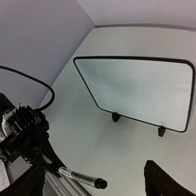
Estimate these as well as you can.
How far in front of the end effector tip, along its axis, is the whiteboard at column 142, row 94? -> approx. 21.5 cm
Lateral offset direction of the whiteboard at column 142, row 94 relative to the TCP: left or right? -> right
